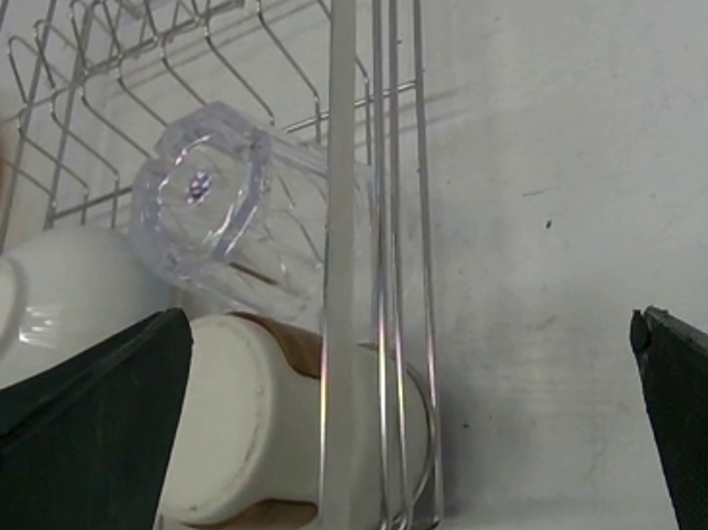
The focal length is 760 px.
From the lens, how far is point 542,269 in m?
0.311

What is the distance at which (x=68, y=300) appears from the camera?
366 millimetres

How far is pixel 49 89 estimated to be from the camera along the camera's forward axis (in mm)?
604

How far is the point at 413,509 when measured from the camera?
287mm

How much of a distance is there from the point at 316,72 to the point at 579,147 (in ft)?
0.564

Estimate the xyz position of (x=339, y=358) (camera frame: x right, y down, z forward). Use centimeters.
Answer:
(-0.4, 2.7, 22.4)

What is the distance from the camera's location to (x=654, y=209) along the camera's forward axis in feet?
0.950

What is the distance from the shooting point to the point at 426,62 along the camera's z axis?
0.382m

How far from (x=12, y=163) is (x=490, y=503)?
467 mm

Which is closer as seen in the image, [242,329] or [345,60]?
[242,329]

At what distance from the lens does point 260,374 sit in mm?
232

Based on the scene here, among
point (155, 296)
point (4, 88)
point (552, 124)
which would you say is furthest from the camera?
point (4, 88)

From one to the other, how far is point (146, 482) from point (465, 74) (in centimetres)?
28.2

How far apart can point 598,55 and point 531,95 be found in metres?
0.035

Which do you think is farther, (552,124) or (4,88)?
(4,88)

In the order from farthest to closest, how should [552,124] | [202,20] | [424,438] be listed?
1. [202,20]
2. [552,124]
3. [424,438]

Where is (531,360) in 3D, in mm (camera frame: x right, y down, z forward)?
(71, 38, 303)

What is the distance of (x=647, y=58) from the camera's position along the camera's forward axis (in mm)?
310

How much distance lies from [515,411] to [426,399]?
3.6cm

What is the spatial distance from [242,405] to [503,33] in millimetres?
226

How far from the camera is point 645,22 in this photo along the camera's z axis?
1.035ft

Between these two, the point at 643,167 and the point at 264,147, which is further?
the point at 643,167

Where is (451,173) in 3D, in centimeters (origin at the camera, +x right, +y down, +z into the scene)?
(4.6, -4.3, 35.3)
